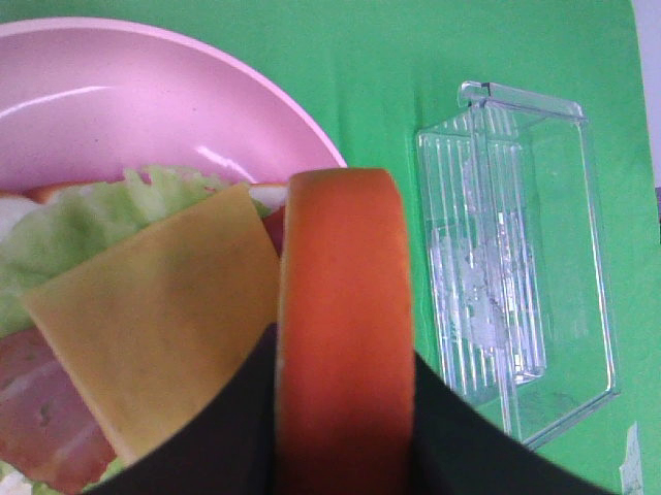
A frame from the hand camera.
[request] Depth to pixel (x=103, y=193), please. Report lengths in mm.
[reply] 167 millimetres
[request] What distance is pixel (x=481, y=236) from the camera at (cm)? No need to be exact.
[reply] 27 centimetres
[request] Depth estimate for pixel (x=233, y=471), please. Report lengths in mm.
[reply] 64 millimetres
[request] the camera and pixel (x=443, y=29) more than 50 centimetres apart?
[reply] no
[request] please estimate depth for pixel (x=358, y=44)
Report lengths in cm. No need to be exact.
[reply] 29 centimetres
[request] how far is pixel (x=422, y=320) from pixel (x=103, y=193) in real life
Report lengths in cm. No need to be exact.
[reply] 20 centimetres
